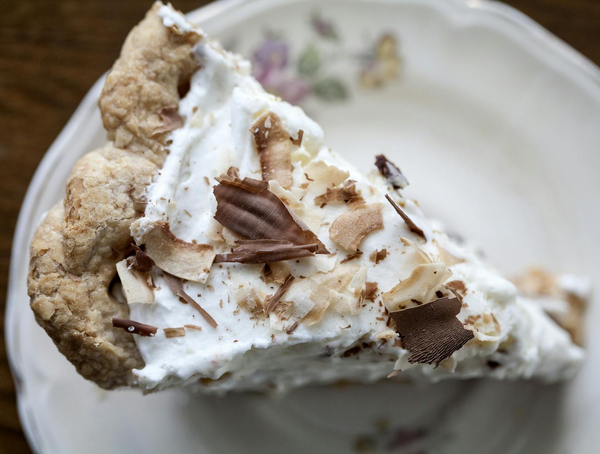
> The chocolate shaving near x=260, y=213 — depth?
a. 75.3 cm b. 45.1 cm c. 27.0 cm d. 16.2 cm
d.
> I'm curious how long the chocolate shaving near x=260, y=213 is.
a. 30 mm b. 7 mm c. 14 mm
a.
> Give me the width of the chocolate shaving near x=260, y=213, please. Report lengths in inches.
0.5 in
